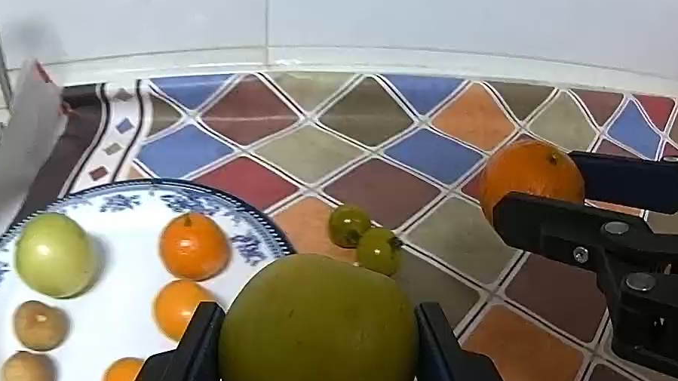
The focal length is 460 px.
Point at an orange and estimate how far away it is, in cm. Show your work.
Position in the image: (194, 248)
Edges: (174, 219), (212, 276)
Span in the image = √((212 - 174)² + (276 - 219)²) = 69 px
Real span ≈ 3.9 cm
Distance from the camera = focal length × real span / span in the image = 460 × 3.9 / 69 = 26.0 cm
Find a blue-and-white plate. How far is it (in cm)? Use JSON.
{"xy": [124, 217], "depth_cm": 30.2}
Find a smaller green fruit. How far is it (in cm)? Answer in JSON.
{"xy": [379, 252], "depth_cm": 26.7}
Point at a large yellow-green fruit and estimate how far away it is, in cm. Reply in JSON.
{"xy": [320, 343], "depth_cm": 9.2}
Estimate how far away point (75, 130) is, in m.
0.40
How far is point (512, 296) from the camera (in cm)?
26.9
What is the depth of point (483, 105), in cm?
43.7
